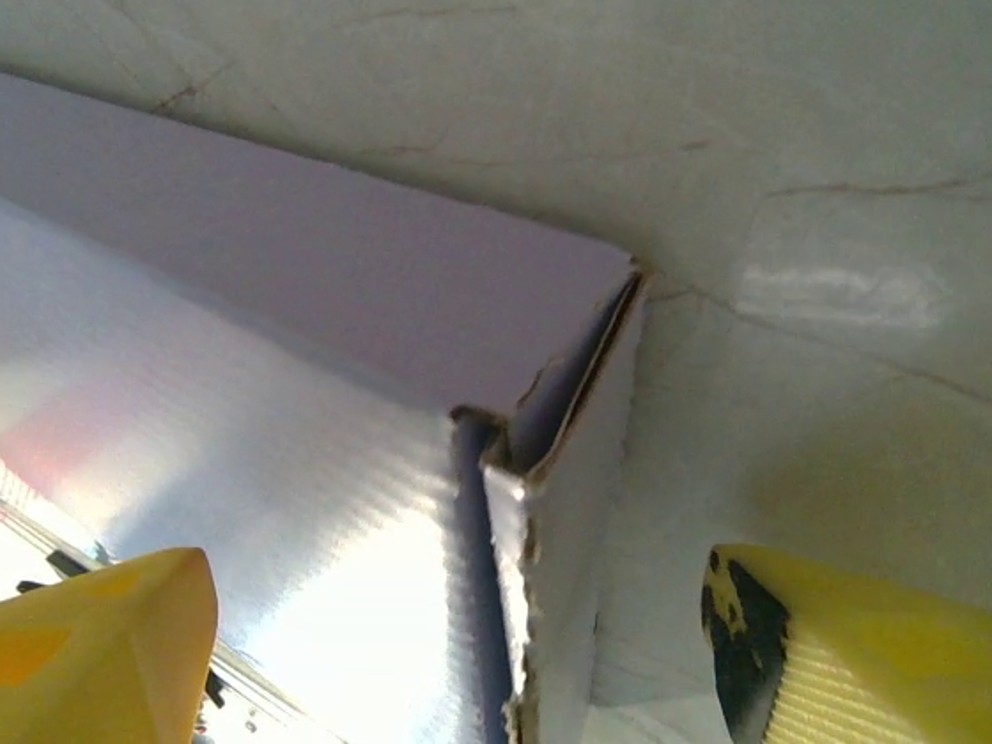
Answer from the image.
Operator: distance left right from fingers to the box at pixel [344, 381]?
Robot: 12 millimetres left.
